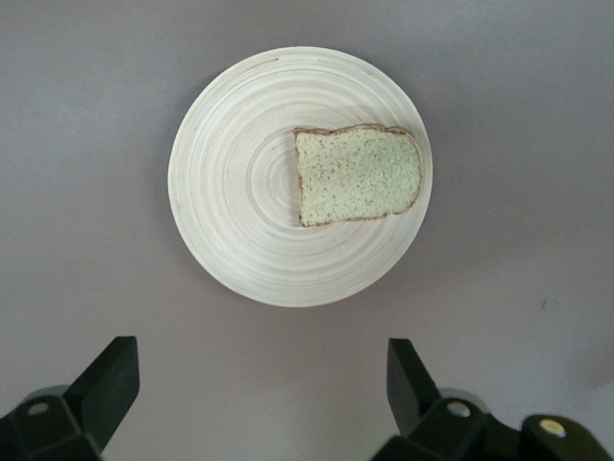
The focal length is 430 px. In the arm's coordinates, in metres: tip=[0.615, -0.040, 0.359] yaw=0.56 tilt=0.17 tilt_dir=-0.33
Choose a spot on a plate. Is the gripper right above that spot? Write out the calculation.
Plate: pixel (244, 188)
Where the gripper would land: (249, 192)
Error right in the picture ~ -0.006 m
Error up in the picture ~ 0.006 m
Picture right, in the arm's axes = (cos(yaw), sin(yaw)) = (cos(0.56), sin(0.56)) = (0.847, 0.531)
Picture up, in the arm's axes = (-sin(yaw), cos(yaw)) = (-0.531, 0.847)
Move = error right * picture right + error up * picture up = -0.006 * (0.847, 0.531) + 0.006 * (-0.531, 0.847) = (-0.008, 0.002) m
Target = tip + move = (0.615, -0.040) + (-0.008, 0.002) = (0.607, -0.038) m
Length of the move = sqrt((-0.008)**2 + 0.002**2) = 0.008 m
Lined up (within 0.02 m)? 0.008 < 0.02, so yes
